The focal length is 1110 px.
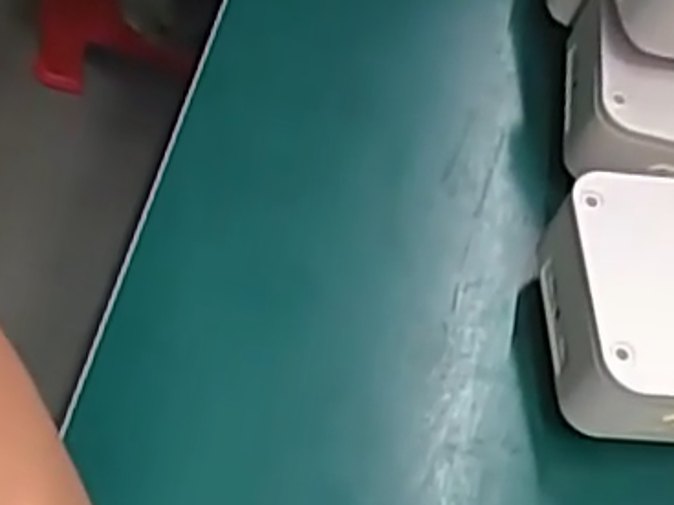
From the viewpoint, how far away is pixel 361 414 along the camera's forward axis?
0.452 meters

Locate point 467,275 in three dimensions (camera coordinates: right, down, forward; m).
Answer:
(0.058, 0.010, 0.492)

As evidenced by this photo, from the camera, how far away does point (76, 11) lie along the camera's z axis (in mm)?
1360

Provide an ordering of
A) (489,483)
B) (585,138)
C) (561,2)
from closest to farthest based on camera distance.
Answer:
(489,483) < (585,138) < (561,2)

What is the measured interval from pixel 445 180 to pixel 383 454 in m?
0.142

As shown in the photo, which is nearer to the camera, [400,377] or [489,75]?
[400,377]

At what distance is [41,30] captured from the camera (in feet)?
4.678

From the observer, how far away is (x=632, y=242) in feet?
1.442

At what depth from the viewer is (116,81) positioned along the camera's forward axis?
139.7 centimetres

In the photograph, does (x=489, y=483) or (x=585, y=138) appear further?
(x=585, y=138)

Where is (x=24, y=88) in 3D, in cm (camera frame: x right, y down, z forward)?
(-42.3, -22.2, 148.9)

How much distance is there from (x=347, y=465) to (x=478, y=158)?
172 mm

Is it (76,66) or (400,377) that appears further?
(76,66)

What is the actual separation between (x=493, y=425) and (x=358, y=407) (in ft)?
0.182

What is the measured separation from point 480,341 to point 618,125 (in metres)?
0.108

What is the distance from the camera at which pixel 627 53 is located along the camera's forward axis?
1.611ft

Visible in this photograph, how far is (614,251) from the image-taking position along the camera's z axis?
1.439 ft

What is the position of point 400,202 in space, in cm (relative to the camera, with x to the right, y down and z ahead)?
(2.9, -2.3, 51.4)

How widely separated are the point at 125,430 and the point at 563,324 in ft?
0.601

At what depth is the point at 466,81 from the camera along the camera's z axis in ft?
1.902

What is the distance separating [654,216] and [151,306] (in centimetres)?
21.2

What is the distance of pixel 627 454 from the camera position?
1.503 ft

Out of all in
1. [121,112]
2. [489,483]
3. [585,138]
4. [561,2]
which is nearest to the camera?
[489,483]
